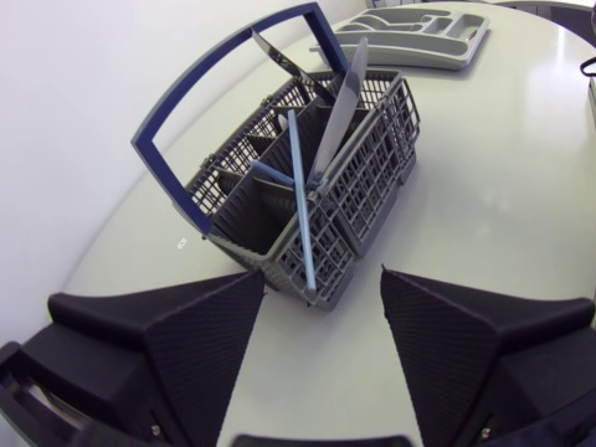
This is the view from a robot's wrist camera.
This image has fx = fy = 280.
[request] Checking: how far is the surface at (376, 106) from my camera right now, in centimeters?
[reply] Approximately 21.5 cm.
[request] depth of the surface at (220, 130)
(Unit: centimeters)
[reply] Approximately 60.2 cm.
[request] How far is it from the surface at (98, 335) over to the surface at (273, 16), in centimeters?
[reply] Approximately 23.6 cm.
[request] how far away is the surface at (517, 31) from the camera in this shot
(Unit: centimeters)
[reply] Approximately 38.3 cm.
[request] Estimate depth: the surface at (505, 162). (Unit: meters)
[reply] Approximately 0.253 m.
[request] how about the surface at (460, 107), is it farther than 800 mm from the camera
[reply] No.
